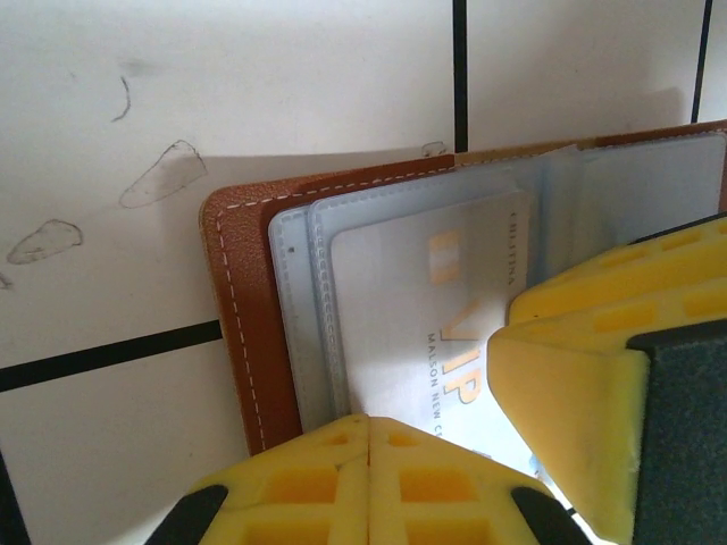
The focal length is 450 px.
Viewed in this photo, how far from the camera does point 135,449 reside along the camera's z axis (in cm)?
8.4

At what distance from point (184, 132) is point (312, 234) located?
28mm

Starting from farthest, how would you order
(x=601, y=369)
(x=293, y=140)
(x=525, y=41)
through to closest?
1. (x=525, y=41)
2. (x=293, y=140)
3. (x=601, y=369)

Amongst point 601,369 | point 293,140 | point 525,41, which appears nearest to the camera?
point 601,369

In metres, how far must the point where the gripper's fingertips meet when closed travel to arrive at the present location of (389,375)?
0.014

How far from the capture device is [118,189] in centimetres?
7.4

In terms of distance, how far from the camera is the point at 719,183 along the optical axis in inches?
5.47

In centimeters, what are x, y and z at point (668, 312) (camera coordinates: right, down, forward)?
(4.8, 0.6, 6.9)

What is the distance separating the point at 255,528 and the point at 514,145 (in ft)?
0.330

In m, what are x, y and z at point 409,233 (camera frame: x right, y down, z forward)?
(0.010, -0.008, 0.090)

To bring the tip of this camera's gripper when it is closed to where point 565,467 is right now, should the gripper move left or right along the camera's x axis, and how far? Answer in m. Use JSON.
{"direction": "right", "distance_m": 0.034}

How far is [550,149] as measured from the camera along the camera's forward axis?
0.388 ft

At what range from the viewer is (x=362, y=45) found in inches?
3.51

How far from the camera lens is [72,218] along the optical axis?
7.2 centimetres

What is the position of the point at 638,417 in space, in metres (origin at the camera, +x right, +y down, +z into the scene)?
(0.039, 0.020, 0.062)

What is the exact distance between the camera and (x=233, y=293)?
0.078 m

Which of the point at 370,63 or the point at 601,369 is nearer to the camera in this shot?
the point at 601,369

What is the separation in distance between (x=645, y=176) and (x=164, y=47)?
123 mm

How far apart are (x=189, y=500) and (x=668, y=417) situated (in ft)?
0.216

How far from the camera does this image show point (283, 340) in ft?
0.276

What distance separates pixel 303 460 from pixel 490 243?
62 mm

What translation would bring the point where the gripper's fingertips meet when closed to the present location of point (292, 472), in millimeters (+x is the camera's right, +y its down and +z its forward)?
(-12, -3, -24)

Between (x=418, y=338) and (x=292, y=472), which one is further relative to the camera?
(x=418, y=338)

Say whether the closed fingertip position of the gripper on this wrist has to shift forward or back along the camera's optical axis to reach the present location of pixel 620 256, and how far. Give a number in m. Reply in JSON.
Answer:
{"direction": "forward", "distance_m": 0.017}

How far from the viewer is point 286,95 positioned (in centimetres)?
8.4

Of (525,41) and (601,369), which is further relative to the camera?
(525,41)

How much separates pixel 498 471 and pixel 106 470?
0.070 meters
